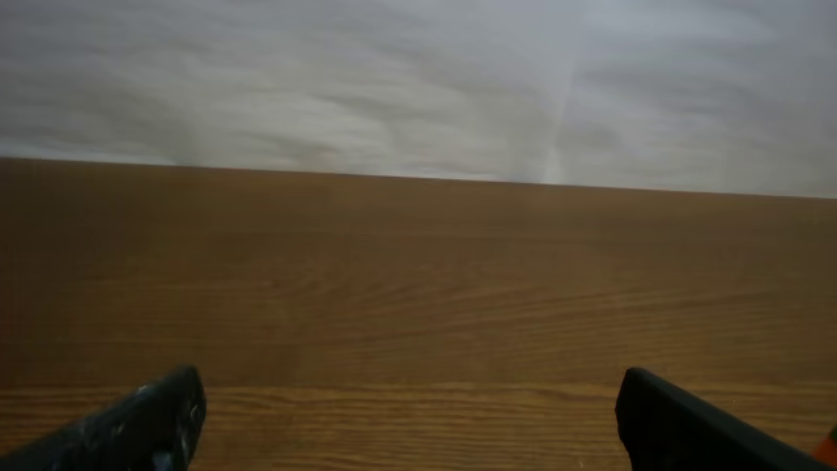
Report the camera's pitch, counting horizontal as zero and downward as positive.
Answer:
31 deg.
